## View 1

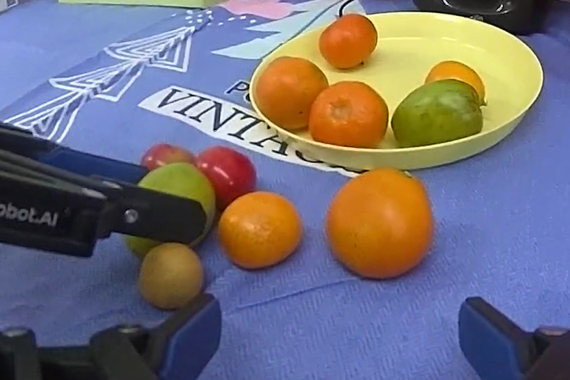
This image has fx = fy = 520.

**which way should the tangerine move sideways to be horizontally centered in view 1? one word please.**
left

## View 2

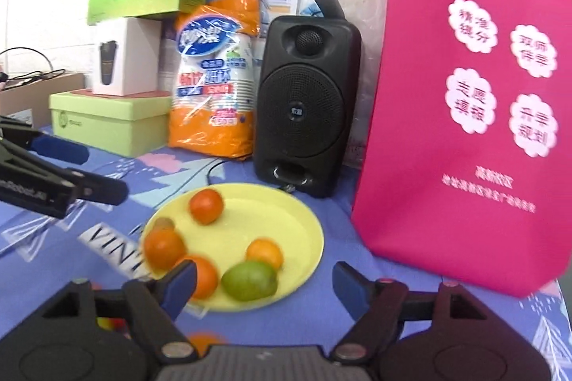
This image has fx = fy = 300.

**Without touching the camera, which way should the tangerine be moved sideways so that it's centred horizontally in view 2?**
right

